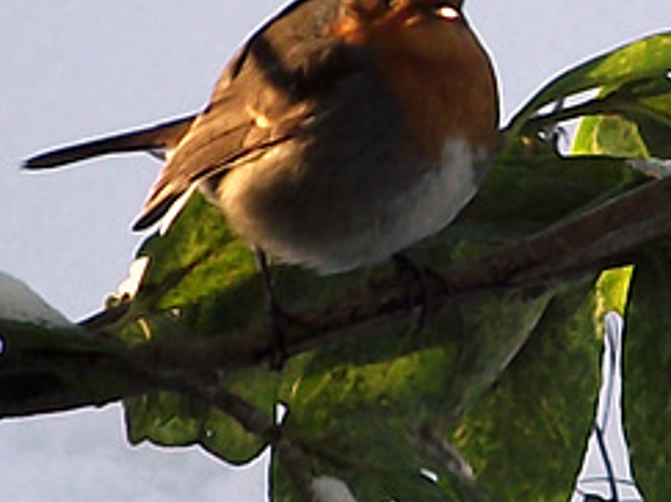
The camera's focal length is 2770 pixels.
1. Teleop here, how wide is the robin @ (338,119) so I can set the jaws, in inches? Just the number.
3.0
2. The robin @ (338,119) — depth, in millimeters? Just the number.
818
